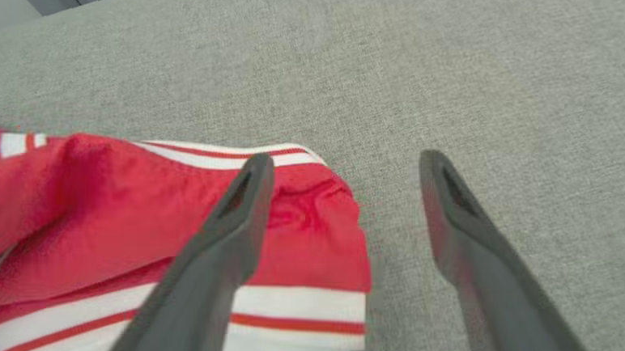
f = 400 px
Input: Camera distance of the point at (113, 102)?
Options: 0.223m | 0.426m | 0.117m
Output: 0.223m
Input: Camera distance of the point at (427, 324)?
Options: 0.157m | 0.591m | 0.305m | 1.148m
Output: 0.157m
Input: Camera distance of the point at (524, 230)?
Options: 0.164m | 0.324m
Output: 0.164m
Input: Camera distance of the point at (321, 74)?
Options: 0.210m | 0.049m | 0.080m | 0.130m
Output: 0.210m
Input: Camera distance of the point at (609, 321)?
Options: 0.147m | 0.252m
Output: 0.147m
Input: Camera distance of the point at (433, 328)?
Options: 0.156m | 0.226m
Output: 0.156m
